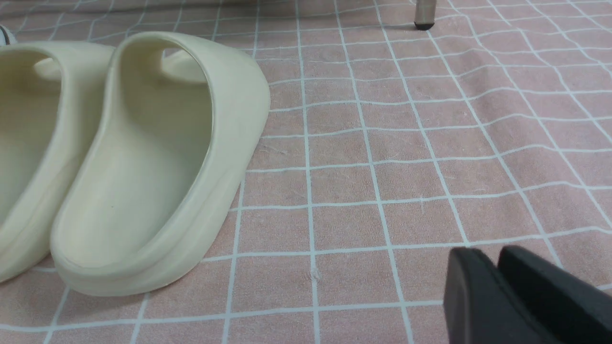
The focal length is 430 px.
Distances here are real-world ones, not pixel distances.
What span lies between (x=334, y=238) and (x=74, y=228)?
152 millimetres

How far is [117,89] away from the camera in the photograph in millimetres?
291

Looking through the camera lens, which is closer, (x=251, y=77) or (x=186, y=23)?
(x=251, y=77)

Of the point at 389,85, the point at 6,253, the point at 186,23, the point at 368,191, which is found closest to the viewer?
the point at 6,253

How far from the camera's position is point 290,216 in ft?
0.934

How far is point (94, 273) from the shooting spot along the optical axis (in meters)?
0.214

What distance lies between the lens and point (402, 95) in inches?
15.13

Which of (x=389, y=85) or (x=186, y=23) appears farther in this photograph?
(x=186, y=23)

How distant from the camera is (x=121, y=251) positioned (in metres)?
0.251

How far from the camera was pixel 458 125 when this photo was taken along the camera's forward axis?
34.4cm

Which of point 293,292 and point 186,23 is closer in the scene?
point 293,292

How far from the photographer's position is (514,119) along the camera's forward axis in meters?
0.345

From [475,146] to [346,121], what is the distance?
103mm

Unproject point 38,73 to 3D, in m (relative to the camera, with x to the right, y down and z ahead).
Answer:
(-0.204, -0.079, 0.320)

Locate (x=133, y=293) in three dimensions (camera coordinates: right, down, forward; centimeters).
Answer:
(-9.7, 6.0, 23.1)

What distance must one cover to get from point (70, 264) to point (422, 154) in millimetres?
235

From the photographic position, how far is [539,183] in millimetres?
290

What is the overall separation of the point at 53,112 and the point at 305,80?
8.37 inches

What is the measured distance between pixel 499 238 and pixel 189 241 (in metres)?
0.179

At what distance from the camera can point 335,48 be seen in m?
0.471

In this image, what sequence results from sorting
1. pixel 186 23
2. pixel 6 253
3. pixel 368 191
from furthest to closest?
pixel 186 23 → pixel 368 191 → pixel 6 253

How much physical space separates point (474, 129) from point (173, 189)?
0.748 ft

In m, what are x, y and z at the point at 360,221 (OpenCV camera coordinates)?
(0.029, 0.026, 0.277)
